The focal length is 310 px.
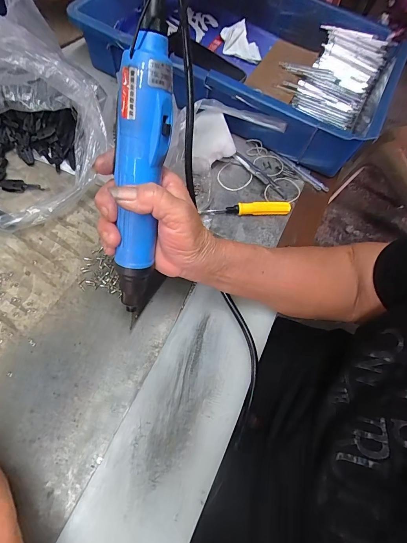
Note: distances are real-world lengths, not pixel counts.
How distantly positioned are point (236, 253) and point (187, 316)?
0.299 ft

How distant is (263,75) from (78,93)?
1.001ft

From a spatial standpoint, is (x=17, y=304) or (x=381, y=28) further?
(x=381, y=28)

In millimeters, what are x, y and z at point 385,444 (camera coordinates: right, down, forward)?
(128, 122, 219)

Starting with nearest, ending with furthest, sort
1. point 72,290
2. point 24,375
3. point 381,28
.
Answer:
point 24,375 < point 72,290 < point 381,28

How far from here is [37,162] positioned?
385 millimetres

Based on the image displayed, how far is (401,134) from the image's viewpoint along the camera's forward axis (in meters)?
0.814

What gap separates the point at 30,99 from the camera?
1.156ft

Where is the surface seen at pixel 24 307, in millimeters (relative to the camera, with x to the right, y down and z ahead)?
(-182, 37, 316)

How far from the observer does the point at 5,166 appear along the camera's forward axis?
378 millimetres

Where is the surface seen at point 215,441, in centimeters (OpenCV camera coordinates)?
(1.0, 15.3, 27.9)

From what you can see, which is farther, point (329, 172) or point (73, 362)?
point (329, 172)

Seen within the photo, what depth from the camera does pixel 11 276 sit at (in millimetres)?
327

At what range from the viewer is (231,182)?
1.366 ft

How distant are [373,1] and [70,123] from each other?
151.1cm

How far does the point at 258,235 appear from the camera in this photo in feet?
1.269

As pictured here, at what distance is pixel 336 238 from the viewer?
1135 millimetres

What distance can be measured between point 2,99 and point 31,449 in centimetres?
35.8

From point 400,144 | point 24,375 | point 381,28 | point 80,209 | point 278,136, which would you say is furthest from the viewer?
point 400,144

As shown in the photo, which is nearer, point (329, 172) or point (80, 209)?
point (80, 209)

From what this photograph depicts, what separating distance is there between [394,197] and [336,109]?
35.94 inches

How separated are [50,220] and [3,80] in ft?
0.495

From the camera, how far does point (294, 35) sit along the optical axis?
0.514 metres
